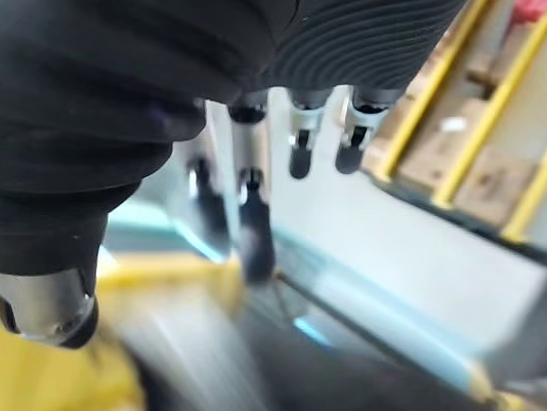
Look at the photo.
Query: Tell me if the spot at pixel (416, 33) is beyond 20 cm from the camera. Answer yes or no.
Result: No.
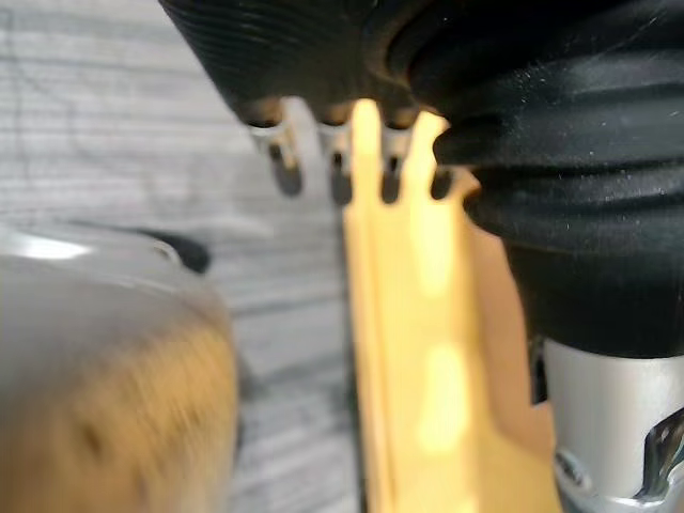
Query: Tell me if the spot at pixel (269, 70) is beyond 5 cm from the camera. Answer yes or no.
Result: Yes.
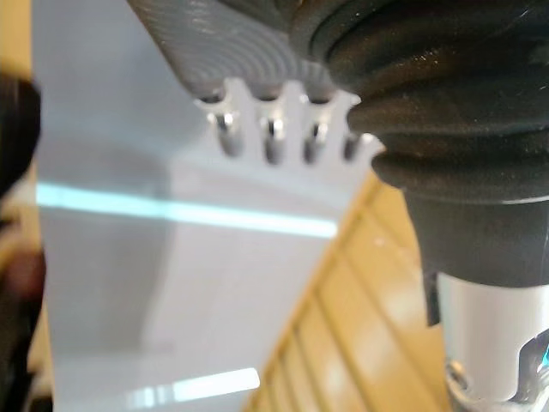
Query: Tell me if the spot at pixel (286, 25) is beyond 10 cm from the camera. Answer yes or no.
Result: No.
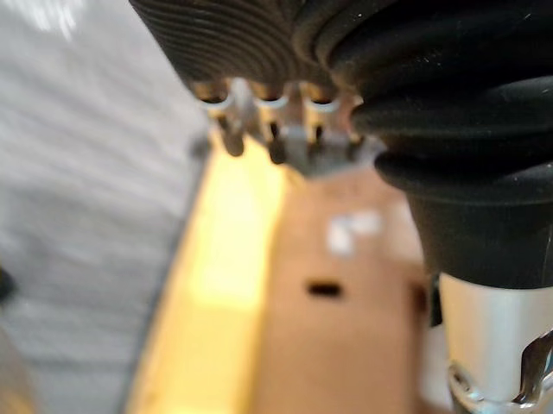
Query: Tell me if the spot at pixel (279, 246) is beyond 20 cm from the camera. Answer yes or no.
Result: Yes.
